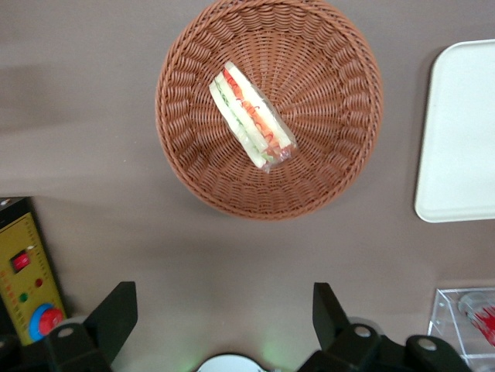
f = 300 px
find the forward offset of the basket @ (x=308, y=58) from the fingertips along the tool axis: 266 mm
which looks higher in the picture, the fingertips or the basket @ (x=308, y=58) the basket @ (x=308, y=58)
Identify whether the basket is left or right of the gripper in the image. right
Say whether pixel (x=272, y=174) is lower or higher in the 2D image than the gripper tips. higher
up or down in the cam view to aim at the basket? up
